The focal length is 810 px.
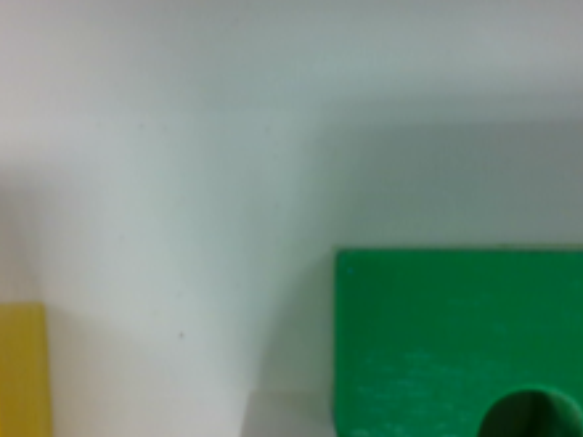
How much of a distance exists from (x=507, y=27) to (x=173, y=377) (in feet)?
0.307

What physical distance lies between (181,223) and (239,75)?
0.031 metres

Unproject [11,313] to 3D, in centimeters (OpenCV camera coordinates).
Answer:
(-4.7, 1.6, 13.9)

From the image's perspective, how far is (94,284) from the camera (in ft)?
0.513

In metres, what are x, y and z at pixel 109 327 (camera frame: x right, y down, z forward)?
(-0.034, 0.021, 0.157)

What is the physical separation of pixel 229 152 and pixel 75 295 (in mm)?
40

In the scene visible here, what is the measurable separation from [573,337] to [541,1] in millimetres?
68

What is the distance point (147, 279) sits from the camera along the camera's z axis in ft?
0.514

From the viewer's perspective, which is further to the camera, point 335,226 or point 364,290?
point 335,226

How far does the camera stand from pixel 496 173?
15.8cm

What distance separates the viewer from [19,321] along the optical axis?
0.142m

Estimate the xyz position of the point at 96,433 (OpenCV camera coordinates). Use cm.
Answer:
(-3.7, 4.1, 15.7)

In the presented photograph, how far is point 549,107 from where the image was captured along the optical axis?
0.518 feet

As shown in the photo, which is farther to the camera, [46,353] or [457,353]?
[46,353]

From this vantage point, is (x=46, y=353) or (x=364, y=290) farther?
(x=46, y=353)

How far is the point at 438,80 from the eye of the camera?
15.7cm

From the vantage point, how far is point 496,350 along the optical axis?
0.129 m

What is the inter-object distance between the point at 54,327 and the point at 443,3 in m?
0.097

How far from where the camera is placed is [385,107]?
0.157 metres

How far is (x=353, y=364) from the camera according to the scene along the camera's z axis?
0.429ft
